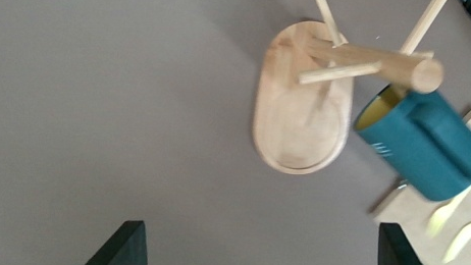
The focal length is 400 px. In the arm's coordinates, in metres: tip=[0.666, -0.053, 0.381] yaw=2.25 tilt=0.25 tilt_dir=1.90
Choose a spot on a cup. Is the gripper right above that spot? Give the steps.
Cup: pixel (424, 146)
Where the gripper would land: (211, 95)
Error right in the image ≈ 0.155 m
Error up in the image ≈ -0.008 m
Image right, in the arm's axes = (cos(yaw), sin(yaw)) = (cos(2.25), sin(2.25)) = (-0.628, 0.778)
Image up, in the arm's axes = (-sin(yaw), cos(yaw)) = (-0.778, -0.628)
Move = error right × image right + error up × image up = 0.155 × (-0.628, 0.778) + (-0.008) × (-0.778, -0.628) = (-0.091, 0.126) m
Goal = tip + move = (0.666, -0.053) + (-0.091, 0.126) = (0.575, 0.073) m
Distance to move = √((-0.091)² + 0.126²) = 0.155 m
Lined up (within 0.02 m)? 0.155 ≥ 0.02, so no
